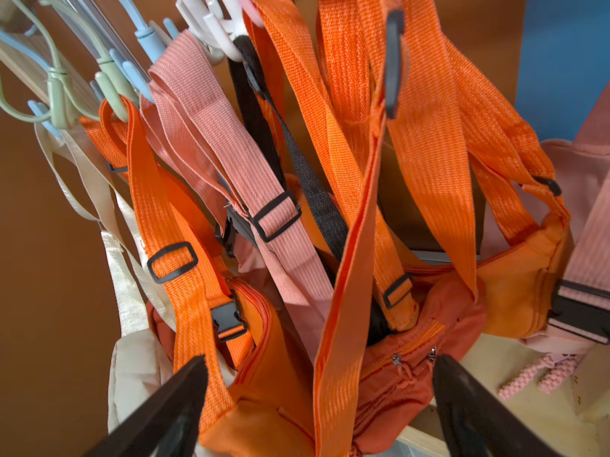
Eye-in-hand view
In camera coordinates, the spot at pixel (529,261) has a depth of 21.1 centimetres.
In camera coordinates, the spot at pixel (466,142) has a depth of 17.9 centimetres.
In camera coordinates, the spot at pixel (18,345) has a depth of 41.7 centimetres.
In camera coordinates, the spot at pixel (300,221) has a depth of 24.9 centimetres.
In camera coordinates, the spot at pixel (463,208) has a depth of 16.0 centimetres.
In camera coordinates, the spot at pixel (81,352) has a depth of 47.8 centimetres.
